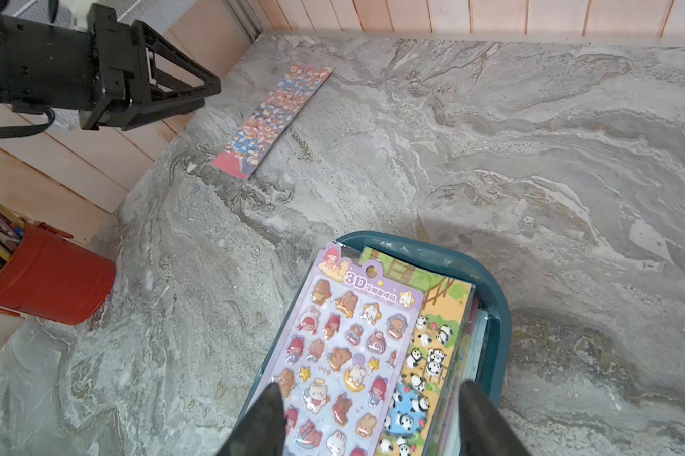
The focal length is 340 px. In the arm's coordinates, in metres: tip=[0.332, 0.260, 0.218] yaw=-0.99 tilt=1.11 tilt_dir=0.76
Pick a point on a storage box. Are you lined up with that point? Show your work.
Storage box: pixel (496, 329)
Going straight down, the gripper lands at: (470, 443)
Error right in the picture ≈ 0.034 m
Error up in the picture ≈ 0.060 m
Picture right, in the arm's axes = (cos(yaw), sin(yaw)) = (cos(-0.99), sin(-0.99)) = (0.549, -0.836)
Picture up, in the arm's axes = (-sin(yaw), cos(yaw)) = (0.836, 0.549)
Move = error right × picture right + error up × picture up = 0.034 × (0.549, -0.836) + 0.060 × (0.836, 0.549) = (0.069, 0.005) m
New position = tip + move = (0.332, 0.260) + (0.069, 0.005) = (0.401, 0.265) m
Distance to move = √(0.069² + 0.005²) = 0.069 m
Lined up (within 0.02 m)? 0.069 ≥ 0.02, so no
